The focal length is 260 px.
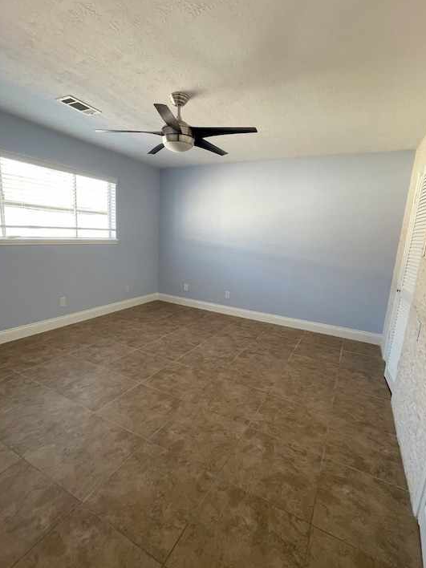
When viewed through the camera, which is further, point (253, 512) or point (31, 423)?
point (31, 423)

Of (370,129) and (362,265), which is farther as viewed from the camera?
(362,265)

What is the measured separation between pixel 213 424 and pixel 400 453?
4.41ft

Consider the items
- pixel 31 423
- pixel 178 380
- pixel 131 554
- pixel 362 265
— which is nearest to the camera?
pixel 131 554

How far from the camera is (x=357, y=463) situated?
71.4 inches

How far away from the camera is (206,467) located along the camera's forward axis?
1.66 meters

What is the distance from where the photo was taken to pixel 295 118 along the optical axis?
106 inches

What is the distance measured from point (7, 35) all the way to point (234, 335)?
12.0ft

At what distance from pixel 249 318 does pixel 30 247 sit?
3508 millimetres

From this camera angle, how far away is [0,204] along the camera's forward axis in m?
2.91

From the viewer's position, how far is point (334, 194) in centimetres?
391

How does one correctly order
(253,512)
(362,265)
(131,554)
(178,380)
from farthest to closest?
1. (362,265)
2. (178,380)
3. (253,512)
4. (131,554)

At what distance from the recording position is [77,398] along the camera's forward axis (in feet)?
7.27

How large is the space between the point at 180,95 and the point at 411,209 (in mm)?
2825

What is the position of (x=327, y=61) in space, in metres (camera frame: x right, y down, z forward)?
(0.75, -1.47, 1.80)

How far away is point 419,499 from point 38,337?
394 cm

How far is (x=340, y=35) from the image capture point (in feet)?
5.16

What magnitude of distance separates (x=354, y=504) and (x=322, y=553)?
384mm

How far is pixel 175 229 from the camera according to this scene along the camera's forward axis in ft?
17.0

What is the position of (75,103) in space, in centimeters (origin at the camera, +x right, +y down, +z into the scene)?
(-135, -175, 249)

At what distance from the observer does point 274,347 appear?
11.6 feet

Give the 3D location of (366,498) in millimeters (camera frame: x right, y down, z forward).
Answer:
(887, 1258, 1567)
